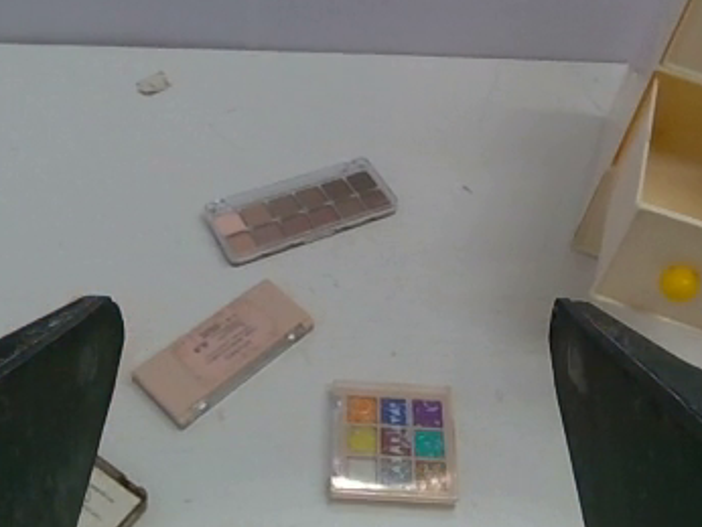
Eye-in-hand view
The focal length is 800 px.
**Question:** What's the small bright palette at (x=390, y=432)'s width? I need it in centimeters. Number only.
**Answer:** 7.1

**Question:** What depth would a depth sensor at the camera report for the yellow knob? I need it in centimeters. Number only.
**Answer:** 40.3

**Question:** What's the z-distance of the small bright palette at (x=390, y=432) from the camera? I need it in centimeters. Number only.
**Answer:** 45.7

